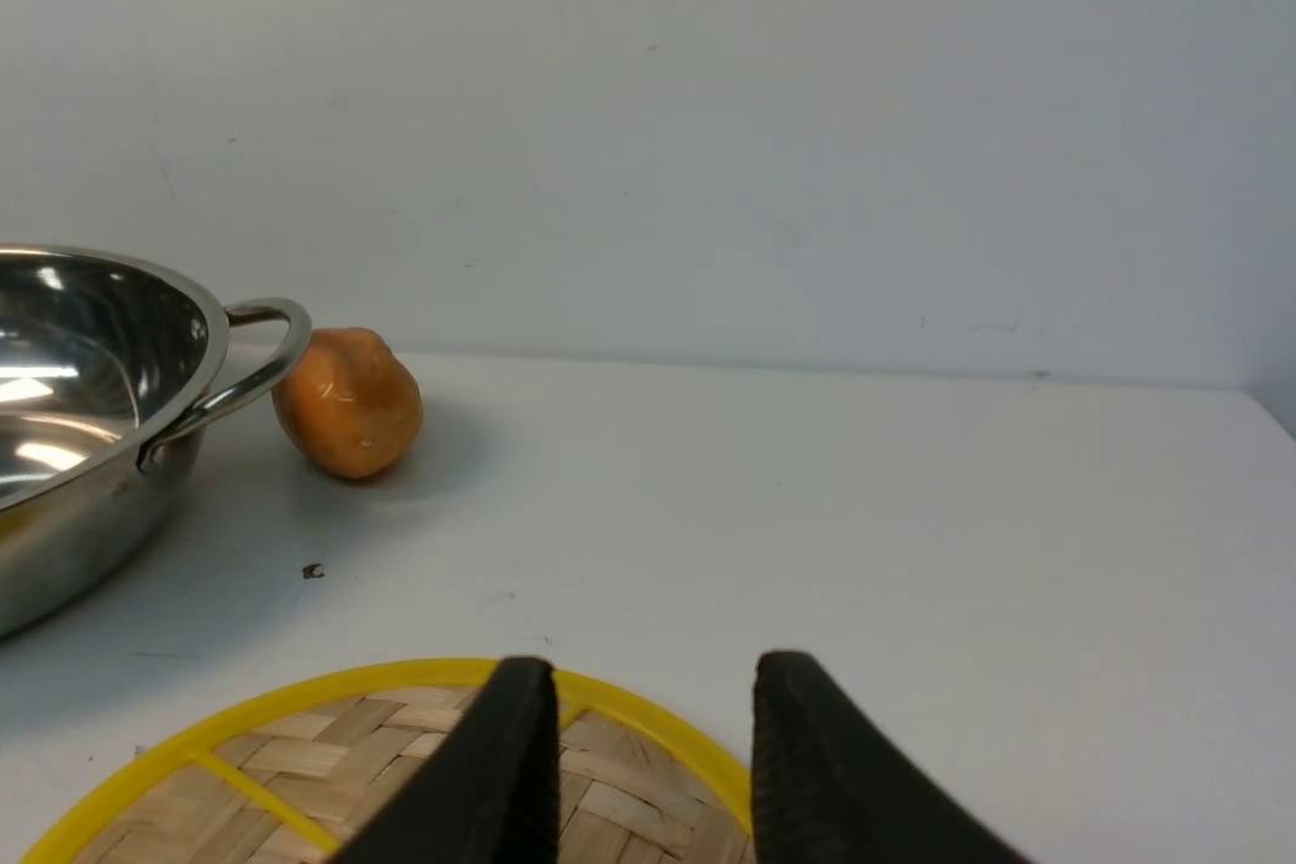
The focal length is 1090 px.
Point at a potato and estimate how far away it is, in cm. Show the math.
Pixel: (345, 399)
Opposite edges: (311, 461), (389, 348)
Size in the image = sqrt((389 - 311)^2 + (461 - 348)^2) = 137 px
Real size: about 5.8 cm
Distance from the camera = focal length * real size / size in the image = 1090 * 5.8 / 137 = 46.1 cm
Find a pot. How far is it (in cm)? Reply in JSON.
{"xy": [30, 355], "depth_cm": 51.3}
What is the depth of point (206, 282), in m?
0.600
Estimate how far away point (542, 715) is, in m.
0.101
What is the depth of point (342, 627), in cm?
39.5
